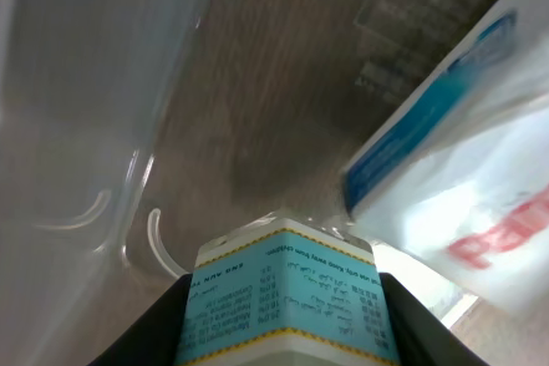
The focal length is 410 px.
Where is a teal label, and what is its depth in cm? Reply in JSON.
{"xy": [288, 286], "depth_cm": 6.9}
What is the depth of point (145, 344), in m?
0.063
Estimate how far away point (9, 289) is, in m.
0.137
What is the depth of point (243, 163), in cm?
11.1
